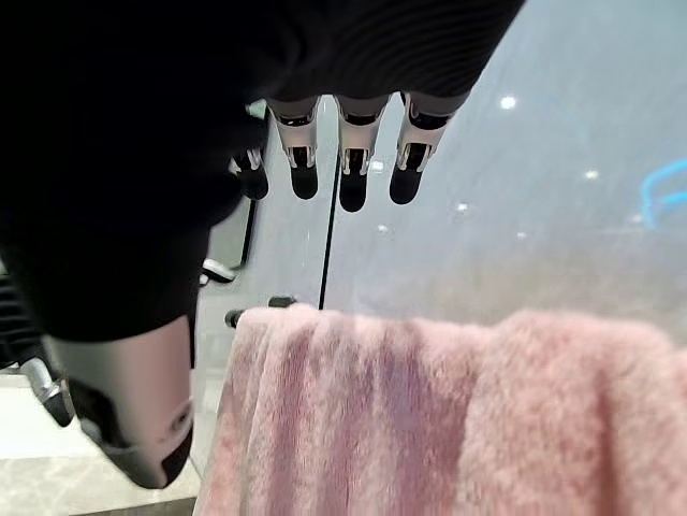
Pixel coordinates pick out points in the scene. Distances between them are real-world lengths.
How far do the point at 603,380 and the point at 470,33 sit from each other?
0.115 metres

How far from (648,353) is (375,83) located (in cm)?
12.0

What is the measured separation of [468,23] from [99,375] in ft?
0.325

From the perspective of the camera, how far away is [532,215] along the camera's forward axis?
0.207m

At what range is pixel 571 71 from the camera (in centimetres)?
21.1

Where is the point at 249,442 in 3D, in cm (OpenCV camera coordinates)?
(-4.5, 9.9, 19.9)

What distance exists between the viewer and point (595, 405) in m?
0.114

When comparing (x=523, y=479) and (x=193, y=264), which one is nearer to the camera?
(x=193, y=264)

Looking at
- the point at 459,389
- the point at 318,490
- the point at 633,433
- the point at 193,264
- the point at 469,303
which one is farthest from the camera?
the point at 469,303

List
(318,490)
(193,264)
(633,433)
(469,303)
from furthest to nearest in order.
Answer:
(469,303) > (318,490) > (633,433) > (193,264)

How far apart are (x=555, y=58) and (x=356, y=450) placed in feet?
0.892

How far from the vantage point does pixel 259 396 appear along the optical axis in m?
0.203

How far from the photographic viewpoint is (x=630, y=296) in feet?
0.519

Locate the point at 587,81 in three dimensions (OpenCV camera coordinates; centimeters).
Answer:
(15.5, -11.4, 20.1)

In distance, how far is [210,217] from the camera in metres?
0.062

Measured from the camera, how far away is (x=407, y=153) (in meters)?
0.149

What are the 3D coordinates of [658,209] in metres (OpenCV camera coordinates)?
(0.155, -0.030, 0.158)

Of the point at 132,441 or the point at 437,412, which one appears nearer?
the point at 132,441

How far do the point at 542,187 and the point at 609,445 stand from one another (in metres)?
0.151

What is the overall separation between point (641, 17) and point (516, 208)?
120 millimetres

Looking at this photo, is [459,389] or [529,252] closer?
[459,389]

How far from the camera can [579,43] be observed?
0.211 meters

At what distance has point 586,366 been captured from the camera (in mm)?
120
